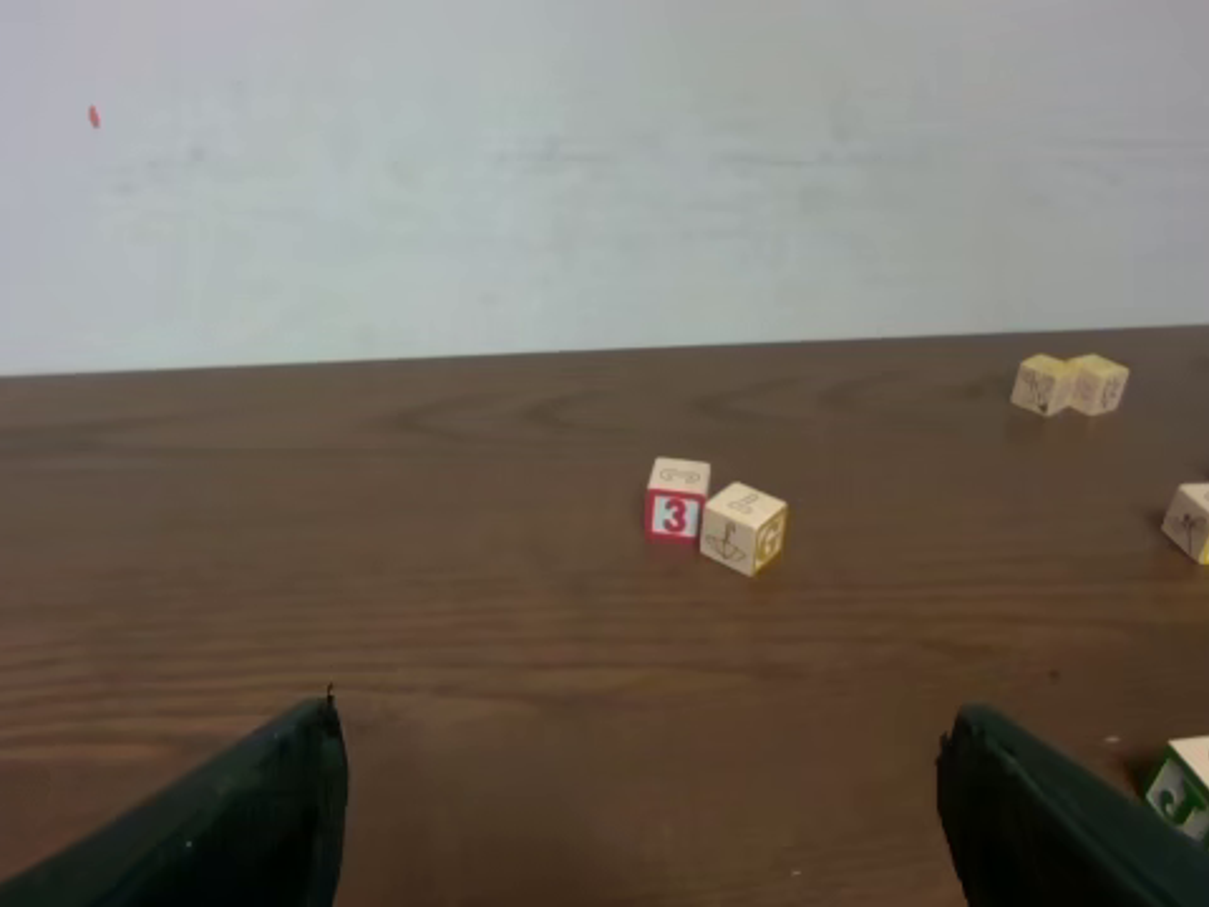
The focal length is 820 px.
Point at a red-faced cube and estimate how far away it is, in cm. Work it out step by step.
Location: (676, 492)
Edges: (671, 539), (682, 461)
Span in the image = √((682 - 671)² + (539 - 461)²) = 79 px
Real span ≈ 4.0 cm
Depth = focal length · real span / span in the image = 820 · 4.0 / 79 = 41.5 cm
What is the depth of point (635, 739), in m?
0.31
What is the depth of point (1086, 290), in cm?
68.8
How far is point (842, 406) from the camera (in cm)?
55.8
